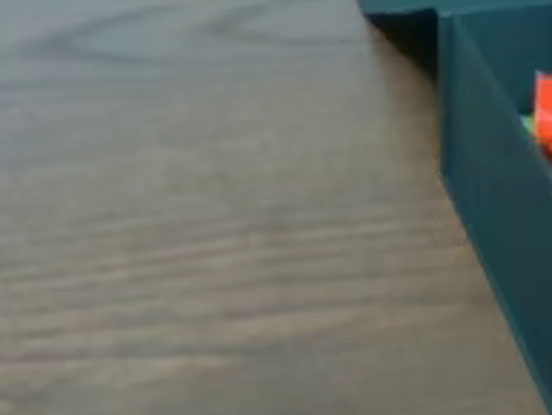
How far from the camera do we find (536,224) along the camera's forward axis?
11.18 inches

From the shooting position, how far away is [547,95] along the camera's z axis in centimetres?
35.1

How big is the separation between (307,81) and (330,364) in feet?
0.638

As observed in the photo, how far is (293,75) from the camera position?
492mm

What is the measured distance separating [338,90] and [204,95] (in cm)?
6.5

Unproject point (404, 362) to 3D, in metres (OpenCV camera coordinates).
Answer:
(0.045, 0.054, 0.326)

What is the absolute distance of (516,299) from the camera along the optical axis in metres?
0.320

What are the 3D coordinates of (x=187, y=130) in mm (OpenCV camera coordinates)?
(-37, -35, 459)

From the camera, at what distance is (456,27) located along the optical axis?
0.347 metres

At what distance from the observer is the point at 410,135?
437 millimetres

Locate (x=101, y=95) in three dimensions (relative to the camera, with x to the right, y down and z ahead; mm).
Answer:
(-79, -53, 492)

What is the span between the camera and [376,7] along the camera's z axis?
1.750 feet

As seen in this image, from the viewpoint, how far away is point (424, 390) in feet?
1.034

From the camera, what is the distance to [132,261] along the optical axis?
38.9 centimetres
